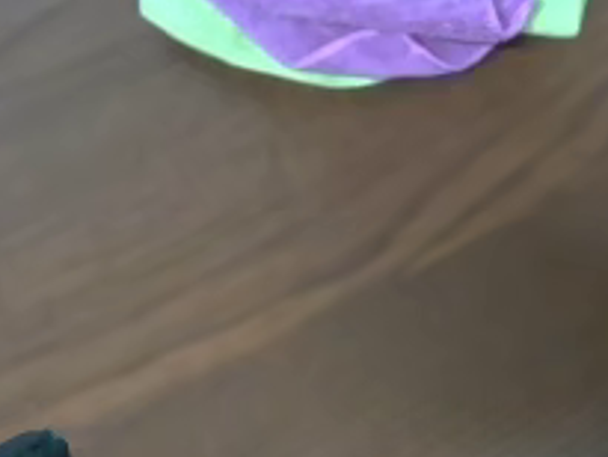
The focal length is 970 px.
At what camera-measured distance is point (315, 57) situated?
46.5 cm

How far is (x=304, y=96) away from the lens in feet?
1.62

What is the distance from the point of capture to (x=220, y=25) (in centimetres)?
50.5

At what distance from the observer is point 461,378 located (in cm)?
37.6

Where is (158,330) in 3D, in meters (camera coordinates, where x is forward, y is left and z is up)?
(0.439, 0.058, -0.043)

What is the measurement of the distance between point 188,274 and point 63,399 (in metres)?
0.07

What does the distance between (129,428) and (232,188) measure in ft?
0.39

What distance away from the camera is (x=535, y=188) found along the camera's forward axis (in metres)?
0.41

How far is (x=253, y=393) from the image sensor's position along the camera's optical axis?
40.5 centimetres

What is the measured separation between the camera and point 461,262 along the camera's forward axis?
0.41 meters

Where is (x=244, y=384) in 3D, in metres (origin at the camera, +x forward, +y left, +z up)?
(0.409, 0.021, -0.062)

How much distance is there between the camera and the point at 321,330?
1.348 ft

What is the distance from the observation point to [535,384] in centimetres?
36.4

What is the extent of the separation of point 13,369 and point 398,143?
0.19m

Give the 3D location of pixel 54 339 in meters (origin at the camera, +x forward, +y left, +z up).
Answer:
(0.455, 0.102, -0.047)
